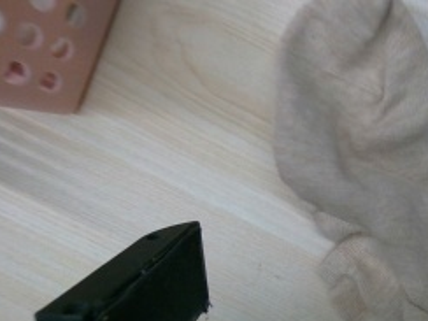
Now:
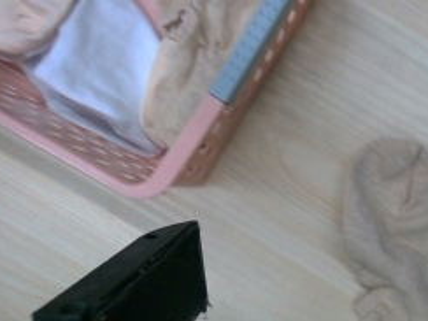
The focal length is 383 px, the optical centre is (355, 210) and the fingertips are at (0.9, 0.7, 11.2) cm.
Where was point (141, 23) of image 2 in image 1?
out of view
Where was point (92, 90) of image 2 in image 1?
out of view
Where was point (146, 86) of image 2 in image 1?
out of view
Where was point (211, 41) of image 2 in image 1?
out of view
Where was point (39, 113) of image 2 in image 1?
out of view
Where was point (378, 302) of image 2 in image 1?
[349, 260]
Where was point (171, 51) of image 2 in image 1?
out of view
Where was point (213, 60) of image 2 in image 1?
out of view
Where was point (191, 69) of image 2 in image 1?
out of view
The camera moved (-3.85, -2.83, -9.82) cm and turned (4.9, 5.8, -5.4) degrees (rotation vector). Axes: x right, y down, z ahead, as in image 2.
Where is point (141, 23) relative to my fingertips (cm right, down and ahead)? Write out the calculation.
In image 1: out of view, so can't triangulate
Depth by eye ≈ 26.2 cm
Right of the camera ≈ -14.8 cm
Down from the camera ≈ -12.9 cm
From the fingertips = (right, down, depth) − fingertips = (-14.8, -12.9, 26.2) − (0.9, 0.7, 11.2) = (-15.7, -13.6, 15.0) cm
Between the fingers? no
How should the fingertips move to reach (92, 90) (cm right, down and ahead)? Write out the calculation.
In image 1: out of view, so can't triangulate
Depth by eye ≈ 24.1 cm
Right of the camera ≈ -16.8 cm
Down from the camera ≈ -7.6 cm
From the fingertips = (right, down, depth) − fingertips = (-16.8, -7.6, 24.1) − (0.9, 0.7, 11.2) = (-17.7, -8.3, 12.9) cm
Between the fingers? no
